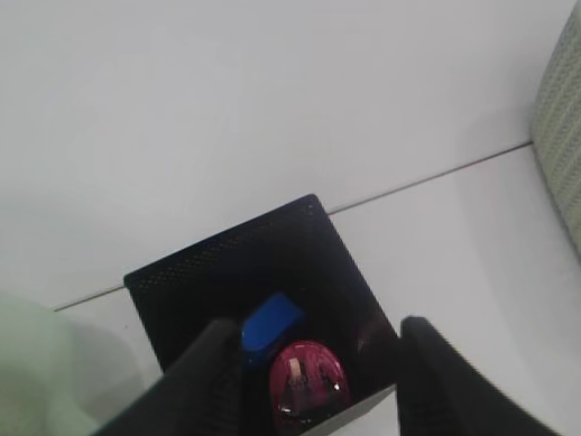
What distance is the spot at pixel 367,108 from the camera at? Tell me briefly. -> I'd estimate 13.3 in.
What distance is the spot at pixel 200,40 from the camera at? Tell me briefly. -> I'd estimate 14.0 in.
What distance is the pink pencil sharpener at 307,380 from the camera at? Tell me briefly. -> I'd estimate 6.8 in.
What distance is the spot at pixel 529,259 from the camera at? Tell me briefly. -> I'd estimate 11.8 in.
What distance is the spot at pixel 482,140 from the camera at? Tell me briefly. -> I'd estimate 13.0 in.
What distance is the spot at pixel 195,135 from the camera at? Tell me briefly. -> I'd estimate 12.8 in.
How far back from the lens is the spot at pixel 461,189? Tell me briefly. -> Estimated at 12.5 in.
